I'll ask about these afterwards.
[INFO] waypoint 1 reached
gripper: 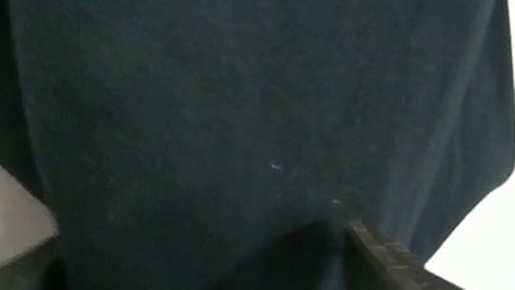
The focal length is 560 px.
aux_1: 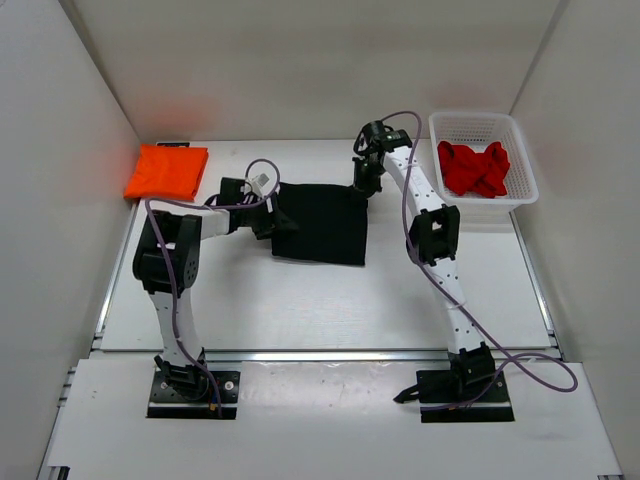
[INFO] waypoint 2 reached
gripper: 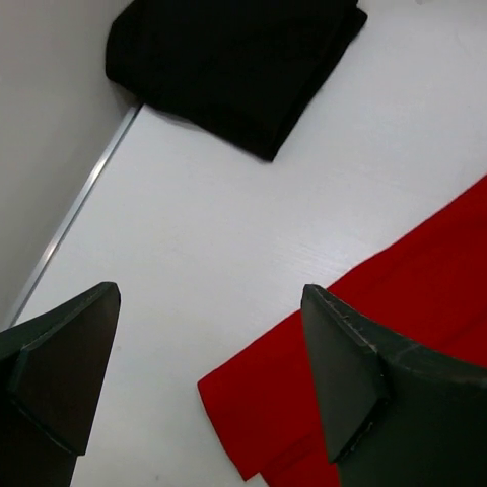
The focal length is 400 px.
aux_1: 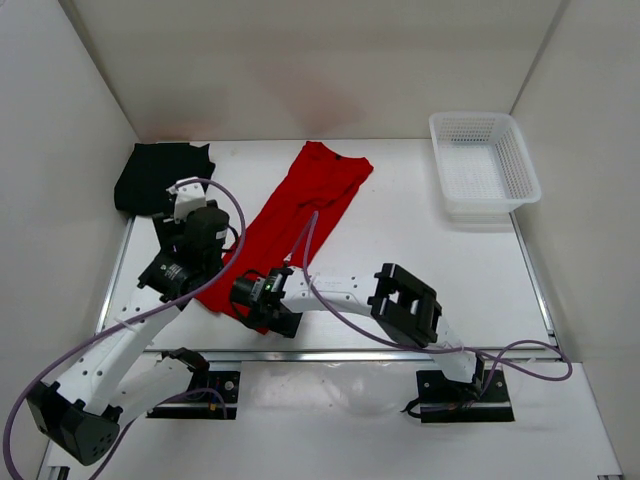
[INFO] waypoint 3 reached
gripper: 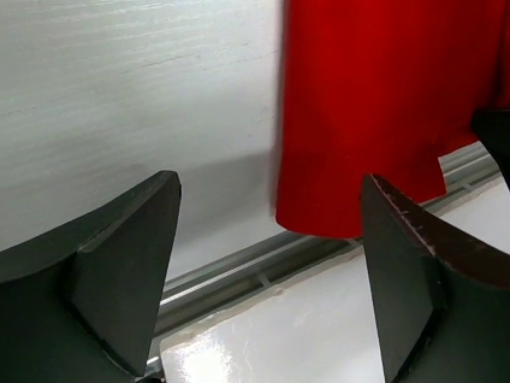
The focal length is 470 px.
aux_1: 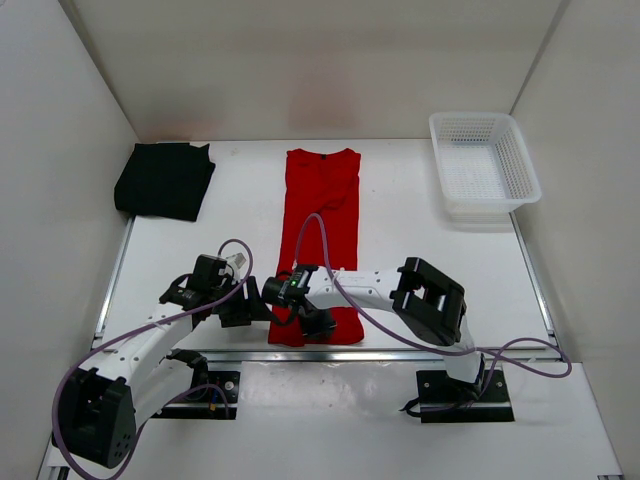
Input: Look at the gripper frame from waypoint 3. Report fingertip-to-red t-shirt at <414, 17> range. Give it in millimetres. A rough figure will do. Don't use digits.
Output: Ninety-three millimetres
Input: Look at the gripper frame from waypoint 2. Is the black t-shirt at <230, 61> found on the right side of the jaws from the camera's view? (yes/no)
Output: Yes
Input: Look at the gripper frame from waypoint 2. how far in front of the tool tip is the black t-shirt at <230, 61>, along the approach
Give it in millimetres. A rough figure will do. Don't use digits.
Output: Three hundred fifty-one millimetres
